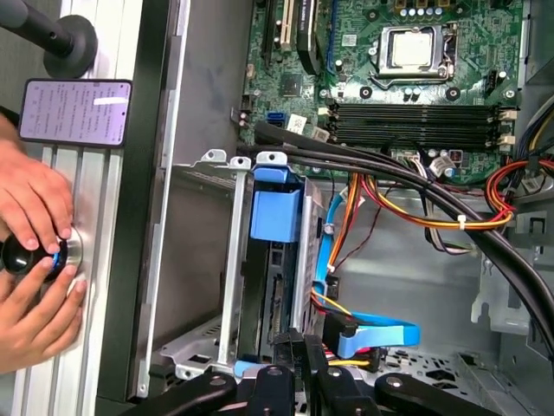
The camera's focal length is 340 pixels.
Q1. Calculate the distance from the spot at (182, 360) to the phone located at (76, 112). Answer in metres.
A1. 0.345 metres.

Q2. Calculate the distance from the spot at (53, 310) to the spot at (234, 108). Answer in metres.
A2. 0.293 metres.

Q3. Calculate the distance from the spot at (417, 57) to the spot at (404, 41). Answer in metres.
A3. 0.020 metres.

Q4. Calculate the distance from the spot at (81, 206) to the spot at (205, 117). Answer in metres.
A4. 0.230 metres.

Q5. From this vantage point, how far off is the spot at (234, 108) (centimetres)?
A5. 33.2 centimetres.

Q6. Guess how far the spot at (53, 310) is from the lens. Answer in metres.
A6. 0.370 metres.

